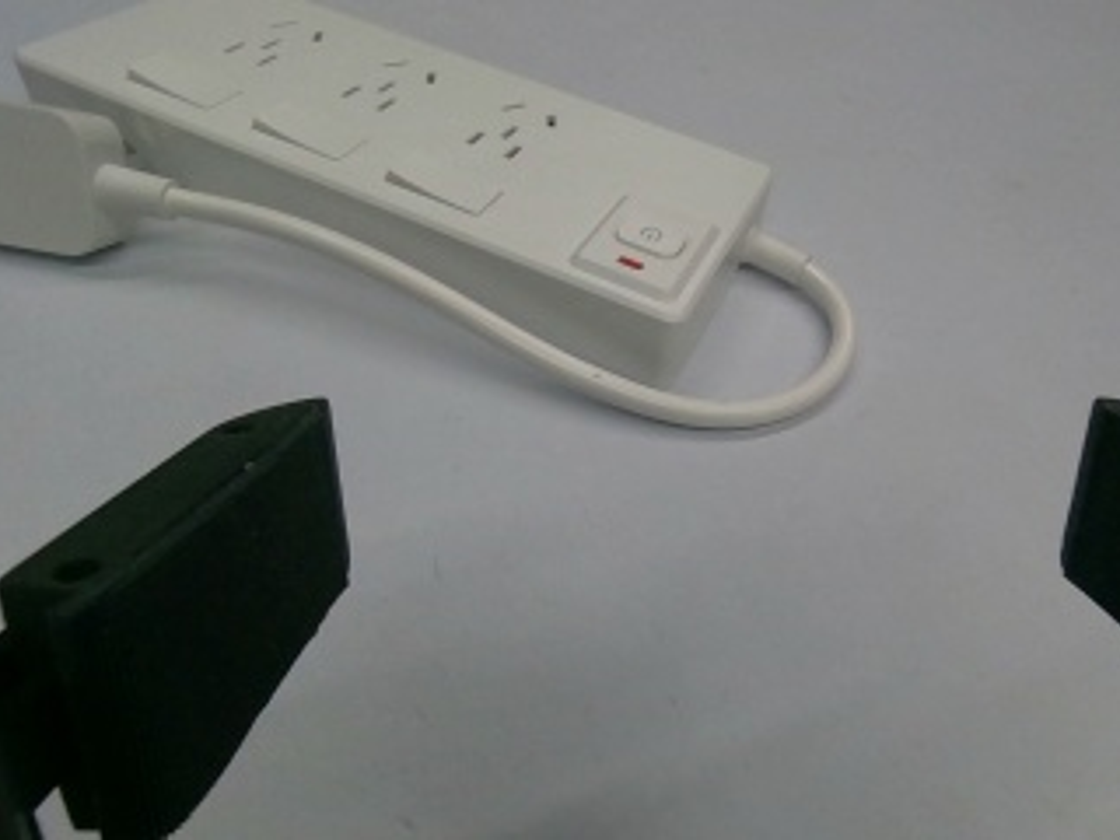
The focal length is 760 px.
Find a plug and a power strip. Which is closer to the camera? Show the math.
Plug: pixel (22, 152), depth ≈ 18.3 cm
Power strip: pixel (568, 211), depth ≈ 20.5 cm
Depths: 18.3 < 20.5
Closer to the camera: plug
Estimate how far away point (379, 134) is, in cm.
21.6
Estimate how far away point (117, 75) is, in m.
0.216
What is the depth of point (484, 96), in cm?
23.9
